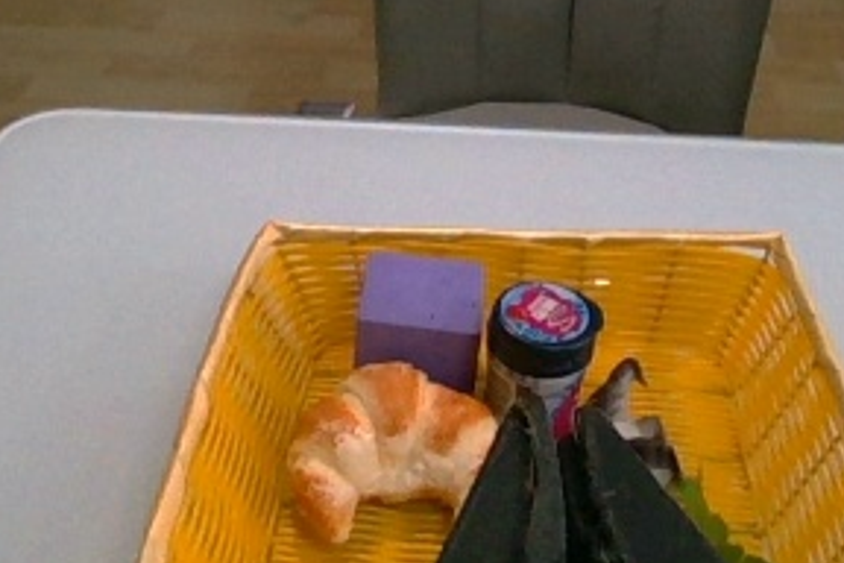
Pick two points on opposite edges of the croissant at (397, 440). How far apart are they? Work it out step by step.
Real size ≈ 9.0 cm
Edge pixels: (290, 472), (486, 414)
Apparent size = sqrt((486 - 290)^2 + (472 - 414)^2) = 204 px
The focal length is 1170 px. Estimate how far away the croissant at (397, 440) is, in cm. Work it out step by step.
Depth = focal length * real size / apparent size = 1170 * 9.0 / 204 = 51.6 cm
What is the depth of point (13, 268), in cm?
71.1
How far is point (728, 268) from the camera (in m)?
0.606
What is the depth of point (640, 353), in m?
0.614
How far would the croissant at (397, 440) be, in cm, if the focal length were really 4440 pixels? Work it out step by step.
Depth = focal length * real size / apparent size = 4440 * 9.0 / 204 = 195.9 cm
